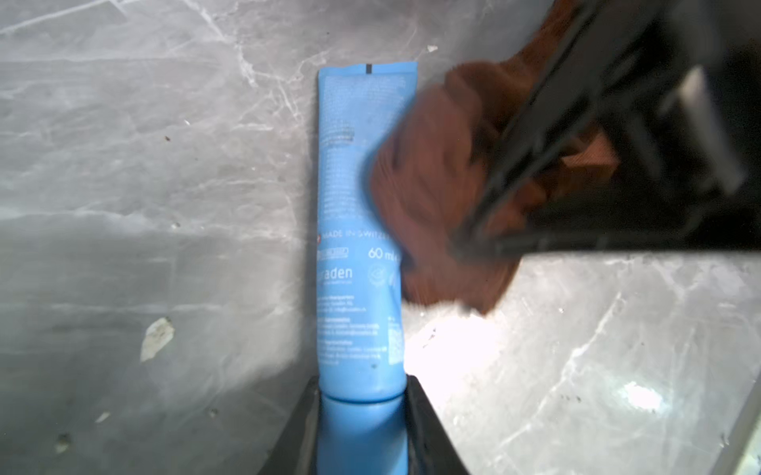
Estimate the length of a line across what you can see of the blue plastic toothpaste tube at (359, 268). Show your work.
True span ~ 2.8 cm
Opposite edges: (317, 268), (399, 269)
Apparent span = sqrt((399 - 317)**2 + (269 - 268)**2) = 82 px
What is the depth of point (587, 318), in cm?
12.6
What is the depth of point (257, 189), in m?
0.109
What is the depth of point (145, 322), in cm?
9.2
